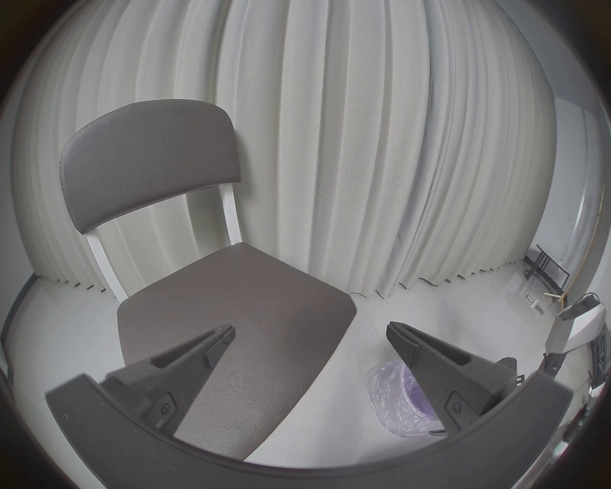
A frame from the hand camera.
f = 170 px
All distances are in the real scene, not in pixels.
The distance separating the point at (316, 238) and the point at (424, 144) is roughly 56.3 centimeters.
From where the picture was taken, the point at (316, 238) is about 65.5 centimeters away.
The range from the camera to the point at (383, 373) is 34.9 centimeters.
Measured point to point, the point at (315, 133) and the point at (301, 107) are 9.9 centimeters apart.
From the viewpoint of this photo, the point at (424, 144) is 46.9 centimeters away.
